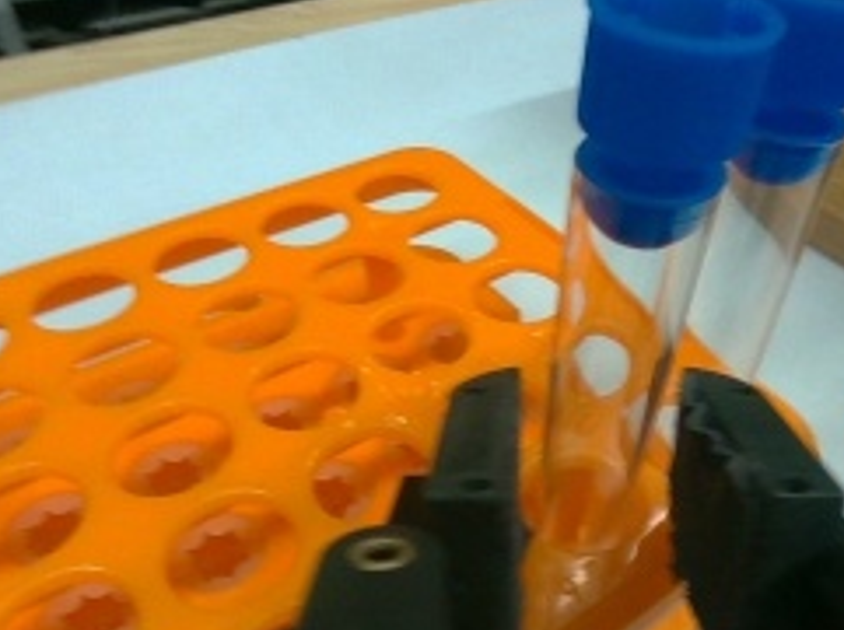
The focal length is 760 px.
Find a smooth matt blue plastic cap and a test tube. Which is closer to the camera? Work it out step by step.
Smooth matt blue plastic cap: pixel (681, 43), depth ≈ 5.5 cm
Test tube: pixel (761, 257), depth ≈ 9.5 cm
Comparison: 5.5 < 9.5
Answer: smooth matt blue plastic cap
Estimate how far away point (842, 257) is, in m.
0.24
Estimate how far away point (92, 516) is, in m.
0.11
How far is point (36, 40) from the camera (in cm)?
172.4
